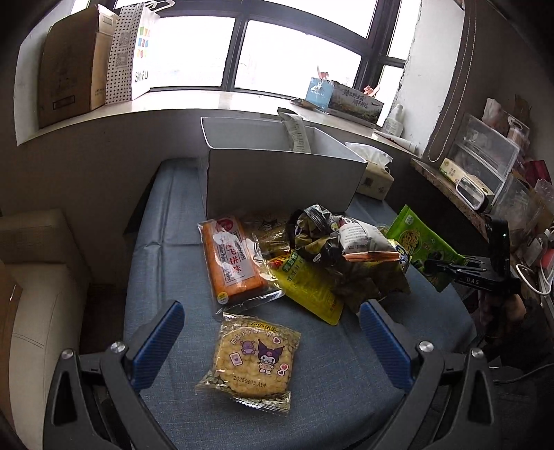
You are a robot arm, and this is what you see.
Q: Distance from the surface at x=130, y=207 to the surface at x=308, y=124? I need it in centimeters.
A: That's roughly 55.8 cm.
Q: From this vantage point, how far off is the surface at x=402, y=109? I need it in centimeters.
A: That's 70.3 cm.
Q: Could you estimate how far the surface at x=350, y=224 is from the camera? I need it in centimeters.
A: It's roughly 26.1 cm from the lens.
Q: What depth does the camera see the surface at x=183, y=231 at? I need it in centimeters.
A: The camera is 29.9 cm from the surface at x=183, y=231.
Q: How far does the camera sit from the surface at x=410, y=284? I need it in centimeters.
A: It's 31.9 cm away.
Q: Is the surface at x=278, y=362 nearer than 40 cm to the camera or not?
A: Yes
